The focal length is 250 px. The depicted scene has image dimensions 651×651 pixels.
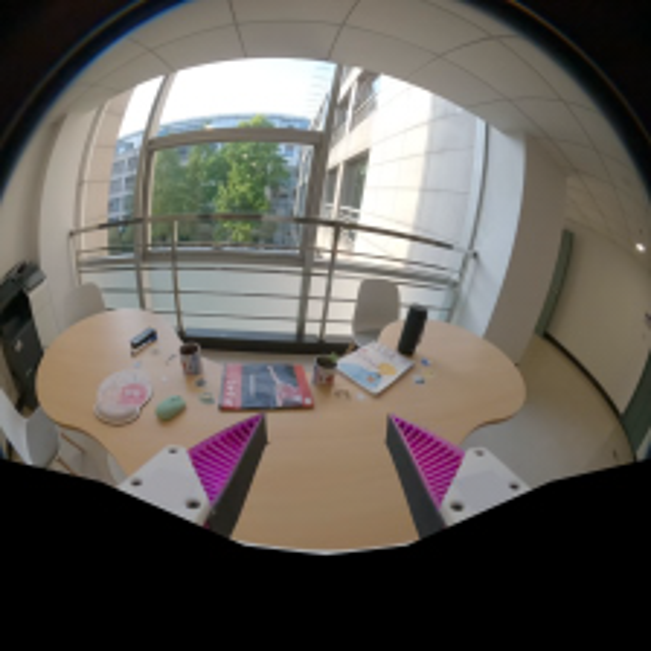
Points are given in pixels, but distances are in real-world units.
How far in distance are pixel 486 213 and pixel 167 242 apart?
2914mm

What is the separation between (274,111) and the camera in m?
1.45

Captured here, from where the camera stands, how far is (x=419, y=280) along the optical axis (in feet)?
7.47

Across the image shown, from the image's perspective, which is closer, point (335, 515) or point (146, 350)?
point (335, 515)

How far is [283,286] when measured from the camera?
2099 millimetres

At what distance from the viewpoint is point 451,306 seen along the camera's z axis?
94.92 inches

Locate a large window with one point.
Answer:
(228, 181)

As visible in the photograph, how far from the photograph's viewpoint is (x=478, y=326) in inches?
82.15

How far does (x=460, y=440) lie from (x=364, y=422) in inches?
12.50

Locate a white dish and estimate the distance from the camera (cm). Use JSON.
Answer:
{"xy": [123, 399], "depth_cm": 56.0}

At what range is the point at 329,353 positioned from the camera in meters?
2.31

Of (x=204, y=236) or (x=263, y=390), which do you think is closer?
(x=263, y=390)

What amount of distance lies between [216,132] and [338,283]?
1.67 meters

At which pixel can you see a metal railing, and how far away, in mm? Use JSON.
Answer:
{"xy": [263, 268], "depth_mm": 1991}

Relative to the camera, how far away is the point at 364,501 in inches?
18.34

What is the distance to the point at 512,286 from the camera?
6.003 feet

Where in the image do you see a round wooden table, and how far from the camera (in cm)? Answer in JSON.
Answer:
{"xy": [321, 480], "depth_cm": 50.6}

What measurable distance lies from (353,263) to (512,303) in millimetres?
1584

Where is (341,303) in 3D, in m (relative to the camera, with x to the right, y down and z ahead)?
(0.135, -0.181, 2.205)

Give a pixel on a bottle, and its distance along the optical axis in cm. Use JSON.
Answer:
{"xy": [411, 329], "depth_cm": 101.2}

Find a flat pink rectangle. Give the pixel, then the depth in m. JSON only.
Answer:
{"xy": [268, 385], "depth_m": 0.771}

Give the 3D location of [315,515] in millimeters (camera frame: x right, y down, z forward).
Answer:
(-22, 403, 422)
